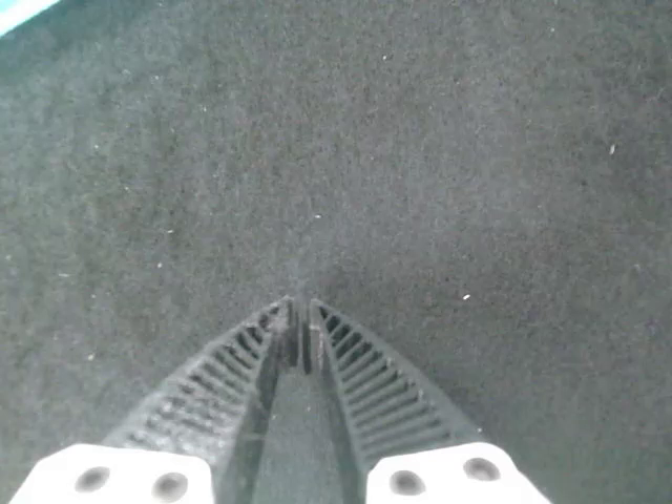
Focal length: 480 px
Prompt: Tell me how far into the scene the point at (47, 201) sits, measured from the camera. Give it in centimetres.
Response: roughly 14.5 centimetres

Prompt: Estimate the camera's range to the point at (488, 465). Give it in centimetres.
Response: roughly 7.9 centimetres

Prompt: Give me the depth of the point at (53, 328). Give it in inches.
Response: roughly 5.6 inches

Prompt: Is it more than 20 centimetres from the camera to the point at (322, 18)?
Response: no

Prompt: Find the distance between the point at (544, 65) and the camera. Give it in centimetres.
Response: roughly 13.9 centimetres

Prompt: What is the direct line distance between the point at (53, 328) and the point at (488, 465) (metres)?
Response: roughly 0.126 metres

